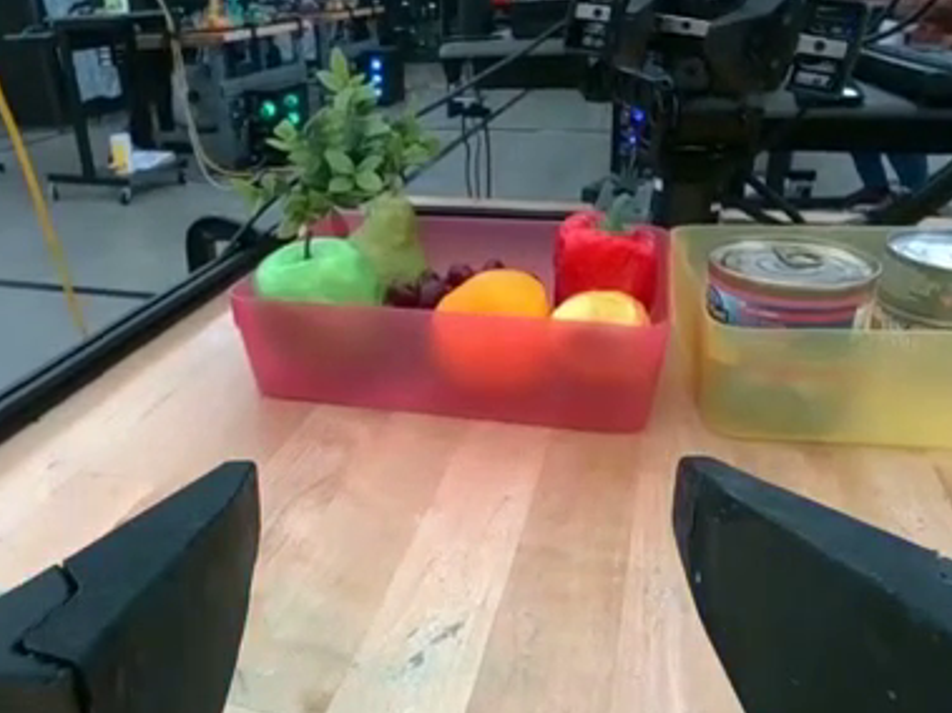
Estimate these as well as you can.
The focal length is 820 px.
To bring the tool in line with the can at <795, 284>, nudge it right.
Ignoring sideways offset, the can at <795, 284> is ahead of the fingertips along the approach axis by 29 centimetres.
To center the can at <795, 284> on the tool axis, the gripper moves 19 centimetres right and 5 centimetres down.
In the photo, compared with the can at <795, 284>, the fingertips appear lower.
